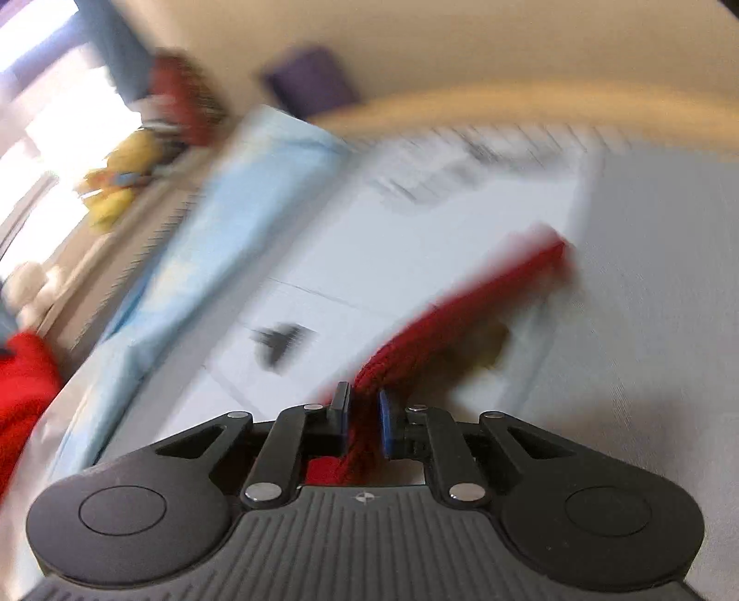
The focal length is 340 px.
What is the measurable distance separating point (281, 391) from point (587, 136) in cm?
44.8

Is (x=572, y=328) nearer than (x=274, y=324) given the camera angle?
Yes

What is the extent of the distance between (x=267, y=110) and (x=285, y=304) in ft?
1.571

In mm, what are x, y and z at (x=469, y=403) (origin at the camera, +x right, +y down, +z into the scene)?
(68, 61, 217)

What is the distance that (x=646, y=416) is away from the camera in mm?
148

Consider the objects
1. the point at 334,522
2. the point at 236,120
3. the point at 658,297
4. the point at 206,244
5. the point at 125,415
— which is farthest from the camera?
the point at 236,120

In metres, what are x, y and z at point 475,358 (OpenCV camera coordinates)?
(0.073, 0.032, 0.223)

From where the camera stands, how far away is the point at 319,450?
3.67 inches

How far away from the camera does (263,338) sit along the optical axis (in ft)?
1.220

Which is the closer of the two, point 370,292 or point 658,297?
point 658,297

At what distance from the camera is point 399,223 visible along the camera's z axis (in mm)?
381

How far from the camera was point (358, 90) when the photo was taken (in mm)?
956

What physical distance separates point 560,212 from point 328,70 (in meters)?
0.920

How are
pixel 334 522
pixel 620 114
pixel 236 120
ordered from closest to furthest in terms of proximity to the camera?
pixel 334 522, pixel 620 114, pixel 236 120

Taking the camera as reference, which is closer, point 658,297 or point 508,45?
point 658,297

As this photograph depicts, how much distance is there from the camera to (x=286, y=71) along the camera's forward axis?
824mm

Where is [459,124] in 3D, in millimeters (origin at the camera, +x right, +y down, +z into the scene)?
(135, -273, 443)

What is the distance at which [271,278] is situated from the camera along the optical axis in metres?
0.444

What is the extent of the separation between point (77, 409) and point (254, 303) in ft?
1.532

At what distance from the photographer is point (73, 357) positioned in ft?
2.568

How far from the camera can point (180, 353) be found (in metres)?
0.448

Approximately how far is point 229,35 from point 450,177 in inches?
43.29

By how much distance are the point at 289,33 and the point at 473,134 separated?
888 millimetres
